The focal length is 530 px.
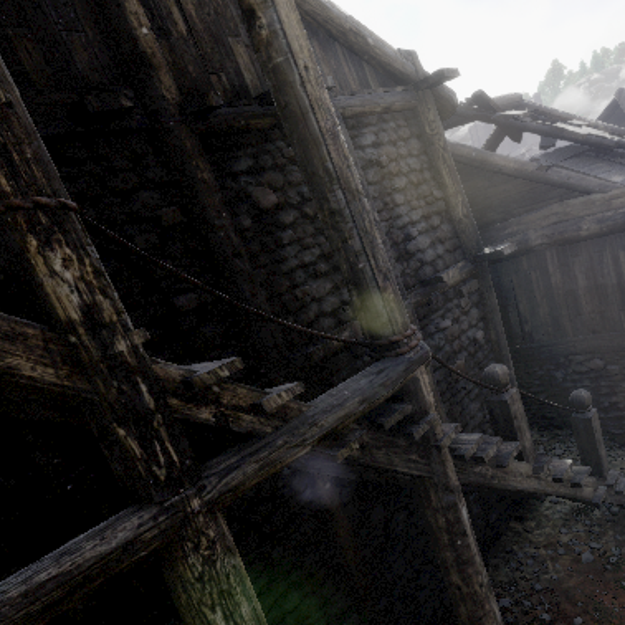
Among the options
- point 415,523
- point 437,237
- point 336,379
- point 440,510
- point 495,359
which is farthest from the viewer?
point 495,359

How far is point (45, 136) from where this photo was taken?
5142 millimetres

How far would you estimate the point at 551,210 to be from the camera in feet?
37.1

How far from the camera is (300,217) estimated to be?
7.03m

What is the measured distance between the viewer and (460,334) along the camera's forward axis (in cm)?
881

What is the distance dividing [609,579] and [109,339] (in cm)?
837

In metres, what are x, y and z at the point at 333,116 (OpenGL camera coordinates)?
(0.18, 1.48, -4.33)

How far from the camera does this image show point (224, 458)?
3245 mm

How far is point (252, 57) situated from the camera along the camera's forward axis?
22.8ft

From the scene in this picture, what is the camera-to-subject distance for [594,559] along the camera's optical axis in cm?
794

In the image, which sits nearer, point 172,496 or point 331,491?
point 172,496

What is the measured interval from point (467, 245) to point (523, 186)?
3515mm

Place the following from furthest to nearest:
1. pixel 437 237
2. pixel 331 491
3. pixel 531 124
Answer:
pixel 531 124 → pixel 437 237 → pixel 331 491

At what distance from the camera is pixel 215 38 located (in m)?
6.64

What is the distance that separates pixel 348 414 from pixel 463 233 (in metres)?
6.18

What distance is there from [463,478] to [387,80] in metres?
6.48

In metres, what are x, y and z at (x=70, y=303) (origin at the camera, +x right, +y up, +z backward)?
(-1.21, 0.03, -2.81)

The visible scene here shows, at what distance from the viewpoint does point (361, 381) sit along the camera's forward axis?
13.4ft

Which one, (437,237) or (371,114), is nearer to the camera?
(371,114)

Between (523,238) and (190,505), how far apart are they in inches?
421

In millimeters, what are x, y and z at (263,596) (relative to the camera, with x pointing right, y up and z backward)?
(-553, -3212, -5668)

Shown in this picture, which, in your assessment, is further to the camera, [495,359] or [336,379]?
[495,359]

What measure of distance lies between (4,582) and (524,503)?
9.49 metres
